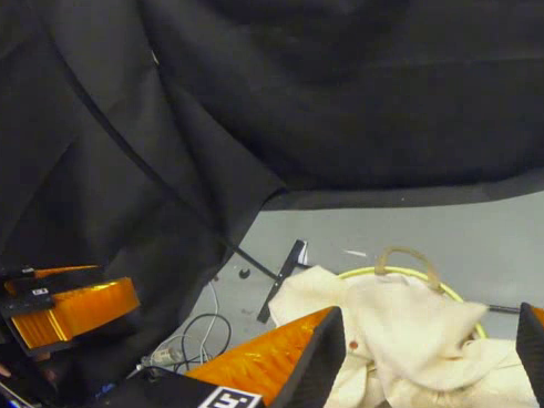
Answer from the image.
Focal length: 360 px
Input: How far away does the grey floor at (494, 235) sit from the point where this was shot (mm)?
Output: 1025 millimetres.
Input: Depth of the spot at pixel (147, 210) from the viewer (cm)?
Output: 127.5 centimetres.
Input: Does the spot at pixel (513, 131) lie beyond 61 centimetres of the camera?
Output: Yes.
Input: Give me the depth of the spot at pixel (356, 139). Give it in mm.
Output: 1094 millimetres.
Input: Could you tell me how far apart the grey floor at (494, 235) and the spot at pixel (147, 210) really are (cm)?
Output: 124.6 centimetres.
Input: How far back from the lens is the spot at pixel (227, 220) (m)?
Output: 1.517 metres.
